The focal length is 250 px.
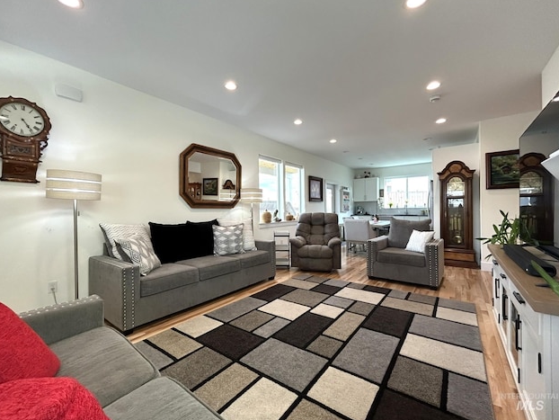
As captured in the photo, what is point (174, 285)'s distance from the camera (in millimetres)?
2582

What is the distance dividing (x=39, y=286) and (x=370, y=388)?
9.81ft

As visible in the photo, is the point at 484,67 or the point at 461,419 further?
the point at 484,67

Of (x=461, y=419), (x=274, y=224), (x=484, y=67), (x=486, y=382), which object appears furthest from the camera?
(x=274, y=224)

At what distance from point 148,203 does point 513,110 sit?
539 centimetres

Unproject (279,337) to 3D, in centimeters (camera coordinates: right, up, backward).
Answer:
(0, -110, -218)

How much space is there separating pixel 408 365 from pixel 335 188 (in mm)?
6951

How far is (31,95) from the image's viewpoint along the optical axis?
93.0 inches

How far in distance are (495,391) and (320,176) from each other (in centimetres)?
609

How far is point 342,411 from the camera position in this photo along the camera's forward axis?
1.38 meters

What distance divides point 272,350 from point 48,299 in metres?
2.25

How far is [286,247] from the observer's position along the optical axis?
4843mm

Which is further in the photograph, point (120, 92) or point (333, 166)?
point (333, 166)

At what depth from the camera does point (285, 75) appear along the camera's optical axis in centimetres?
276

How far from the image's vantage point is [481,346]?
6.62ft

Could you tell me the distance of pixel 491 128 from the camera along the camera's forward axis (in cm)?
422

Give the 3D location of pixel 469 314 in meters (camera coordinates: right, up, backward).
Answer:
(1.95, -1.07, -2.61)

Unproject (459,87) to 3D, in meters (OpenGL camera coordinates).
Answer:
(2.17, 1.47, -3.07)

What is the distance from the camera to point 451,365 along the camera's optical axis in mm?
1783

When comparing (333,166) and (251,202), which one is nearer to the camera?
(251,202)

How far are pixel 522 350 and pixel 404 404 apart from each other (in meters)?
0.72

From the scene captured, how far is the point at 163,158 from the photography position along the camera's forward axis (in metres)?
3.42

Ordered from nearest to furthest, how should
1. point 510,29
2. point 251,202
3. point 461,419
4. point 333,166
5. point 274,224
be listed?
point 461,419
point 510,29
point 251,202
point 274,224
point 333,166
